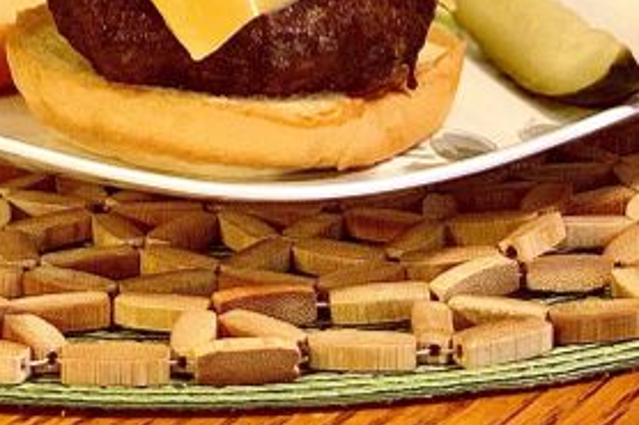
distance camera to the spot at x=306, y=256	616 mm
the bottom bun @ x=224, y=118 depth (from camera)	624 mm
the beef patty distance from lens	623 mm
